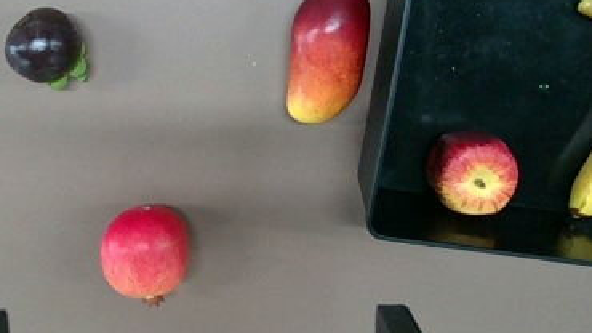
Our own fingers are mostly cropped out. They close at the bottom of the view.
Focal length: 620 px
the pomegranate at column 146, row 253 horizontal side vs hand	left
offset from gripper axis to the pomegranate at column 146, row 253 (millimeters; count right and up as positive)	-64, -105
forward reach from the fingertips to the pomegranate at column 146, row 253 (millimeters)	339
